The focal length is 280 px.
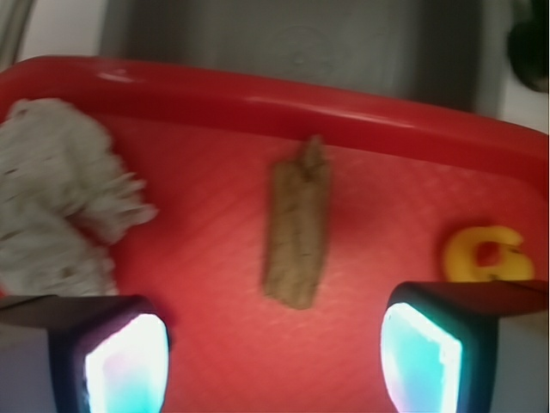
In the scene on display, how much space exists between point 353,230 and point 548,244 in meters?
0.11

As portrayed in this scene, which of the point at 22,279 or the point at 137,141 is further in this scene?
the point at 137,141

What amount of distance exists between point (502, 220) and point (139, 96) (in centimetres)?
18.0

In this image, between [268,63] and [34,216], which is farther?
[268,63]

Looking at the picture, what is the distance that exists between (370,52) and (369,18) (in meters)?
0.02

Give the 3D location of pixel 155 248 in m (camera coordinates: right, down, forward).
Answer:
(-0.048, 0.017, 0.126)

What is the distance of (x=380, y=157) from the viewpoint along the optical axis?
0.13 meters

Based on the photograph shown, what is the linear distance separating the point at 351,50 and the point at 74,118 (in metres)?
0.13

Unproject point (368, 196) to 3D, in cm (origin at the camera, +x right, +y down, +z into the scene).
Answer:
(4.9, -0.6, 12.9)

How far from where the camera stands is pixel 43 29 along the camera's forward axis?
0.405 ft

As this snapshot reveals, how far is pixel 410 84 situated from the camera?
131mm

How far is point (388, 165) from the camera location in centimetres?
12.9

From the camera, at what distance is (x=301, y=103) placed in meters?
0.12

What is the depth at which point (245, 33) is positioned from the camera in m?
0.13

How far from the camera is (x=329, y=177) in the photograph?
0.411ft

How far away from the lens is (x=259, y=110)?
0.12 meters

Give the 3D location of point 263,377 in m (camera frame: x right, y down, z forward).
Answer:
(0.001, 0.080, 0.134)

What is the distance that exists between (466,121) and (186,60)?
0.13 meters

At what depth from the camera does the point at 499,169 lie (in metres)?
0.13

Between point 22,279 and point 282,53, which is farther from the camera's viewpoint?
point 282,53

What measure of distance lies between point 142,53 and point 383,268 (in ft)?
0.49
